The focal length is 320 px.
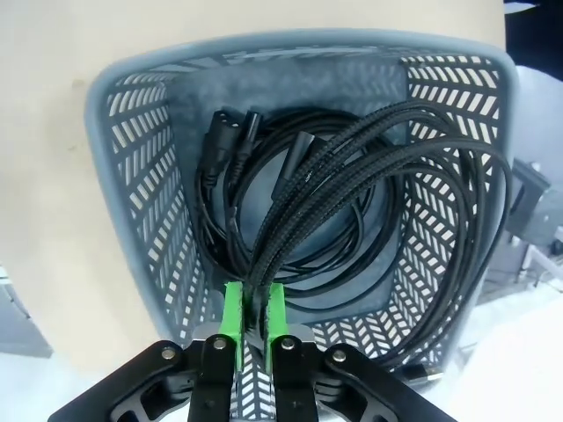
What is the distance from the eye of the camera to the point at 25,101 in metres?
0.21

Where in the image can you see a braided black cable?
(352, 168)

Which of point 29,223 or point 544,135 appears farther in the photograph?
point 544,135

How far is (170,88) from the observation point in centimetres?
22.2

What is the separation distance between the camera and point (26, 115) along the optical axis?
0.21 meters

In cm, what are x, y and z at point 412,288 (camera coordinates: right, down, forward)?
(13.2, 7.1, 30.0)

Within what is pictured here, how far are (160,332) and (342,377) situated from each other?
13.5 cm

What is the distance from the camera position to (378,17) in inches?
8.61

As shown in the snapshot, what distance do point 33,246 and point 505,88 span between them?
43.3 centimetres

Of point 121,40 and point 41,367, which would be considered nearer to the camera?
point 121,40

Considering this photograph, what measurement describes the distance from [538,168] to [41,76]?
196.3 cm

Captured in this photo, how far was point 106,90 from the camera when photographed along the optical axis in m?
0.12

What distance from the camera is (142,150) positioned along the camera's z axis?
0.569 feet

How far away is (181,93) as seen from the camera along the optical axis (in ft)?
0.74

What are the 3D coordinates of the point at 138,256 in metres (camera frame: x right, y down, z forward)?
(-0.075, 0.020, 0.155)

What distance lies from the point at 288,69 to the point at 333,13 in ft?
0.20

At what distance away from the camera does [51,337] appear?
338mm

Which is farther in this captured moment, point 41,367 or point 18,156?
point 41,367
